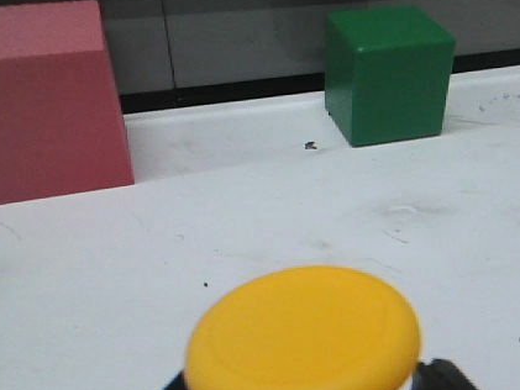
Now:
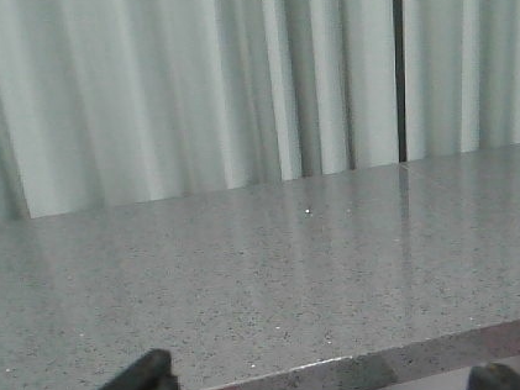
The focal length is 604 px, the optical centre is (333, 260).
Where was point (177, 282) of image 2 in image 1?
out of view
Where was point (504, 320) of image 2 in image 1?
out of view
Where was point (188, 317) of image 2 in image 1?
out of view
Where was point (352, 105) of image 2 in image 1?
out of view
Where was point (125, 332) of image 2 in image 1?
out of view
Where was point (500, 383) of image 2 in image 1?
on the gripper
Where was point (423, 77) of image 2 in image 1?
out of view
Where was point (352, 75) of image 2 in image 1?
out of view
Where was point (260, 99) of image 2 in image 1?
out of view
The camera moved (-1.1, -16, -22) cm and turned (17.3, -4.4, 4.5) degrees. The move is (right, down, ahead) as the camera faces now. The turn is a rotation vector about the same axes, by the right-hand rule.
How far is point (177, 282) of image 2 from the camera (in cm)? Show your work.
Same point in image 1: out of view, so can't triangulate
Depth ≈ 73.0 cm
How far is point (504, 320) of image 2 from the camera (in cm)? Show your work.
Same point in image 1: out of view, so can't triangulate
Depth ≈ 57.8 cm
